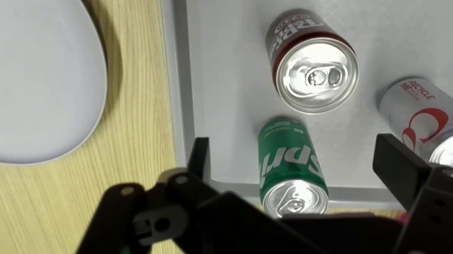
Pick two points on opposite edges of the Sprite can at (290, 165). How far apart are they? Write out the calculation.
True size ≈ 5.2 cm
Endpoints: (259, 169), (318, 163)
Size in pixels = √((318 - 259)² + (169 - 163)²) = 59 px
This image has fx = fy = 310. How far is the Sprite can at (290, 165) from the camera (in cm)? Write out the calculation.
Distance from the camera = focal length · true size / size in pixels = 310 · 5.2 / 59 = 27.3 cm
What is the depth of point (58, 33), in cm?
30.2
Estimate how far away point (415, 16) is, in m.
0.279
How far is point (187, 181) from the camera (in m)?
0.111
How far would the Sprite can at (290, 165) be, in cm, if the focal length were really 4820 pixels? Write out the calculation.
Distance from the camera = focal length · true size / size in pixels = 4820 · 5.2 / 59 = 424.8 cm
